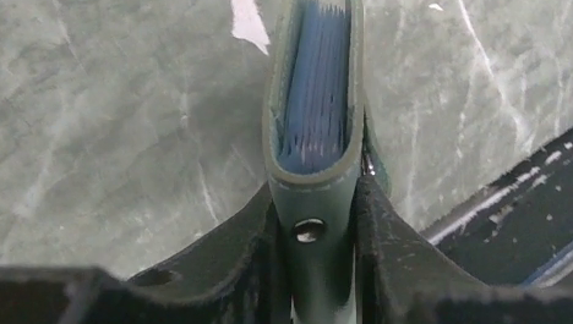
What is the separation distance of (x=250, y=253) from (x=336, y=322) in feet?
0.164

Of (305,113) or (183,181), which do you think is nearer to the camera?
(305,113)

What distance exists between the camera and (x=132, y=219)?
0.591ft

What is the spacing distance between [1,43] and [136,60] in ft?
0.113

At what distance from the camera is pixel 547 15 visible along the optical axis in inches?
8.61

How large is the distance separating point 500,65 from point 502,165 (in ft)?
0.159

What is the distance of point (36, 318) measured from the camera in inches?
1.39

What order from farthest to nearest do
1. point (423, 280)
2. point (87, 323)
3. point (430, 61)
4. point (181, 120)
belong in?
point (430, 61) → point (181, 120) → point (423, 280) → point (87, 323)

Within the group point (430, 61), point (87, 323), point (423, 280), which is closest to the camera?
point (87, 323)

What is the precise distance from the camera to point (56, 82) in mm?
158

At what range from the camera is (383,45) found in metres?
0.193

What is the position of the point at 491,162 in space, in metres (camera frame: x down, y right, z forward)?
(0.000, 0.094, 0.234)

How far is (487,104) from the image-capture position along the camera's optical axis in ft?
0.727

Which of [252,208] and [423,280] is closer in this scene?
[423,280]

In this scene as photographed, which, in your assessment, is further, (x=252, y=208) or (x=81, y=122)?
(x=81, y=122)

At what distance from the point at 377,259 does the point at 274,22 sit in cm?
11.1

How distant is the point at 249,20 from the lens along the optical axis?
171 mm

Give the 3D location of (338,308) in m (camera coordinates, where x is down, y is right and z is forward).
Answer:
(0.034, 0.013, 0.126)

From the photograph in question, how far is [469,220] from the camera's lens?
9.41 inches

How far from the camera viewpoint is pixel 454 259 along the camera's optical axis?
0.797ft

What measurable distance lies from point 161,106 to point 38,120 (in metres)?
0.034

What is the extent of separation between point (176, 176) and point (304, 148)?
0.087 m

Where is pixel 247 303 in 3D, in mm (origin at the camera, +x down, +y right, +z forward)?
(20, -5, 78)
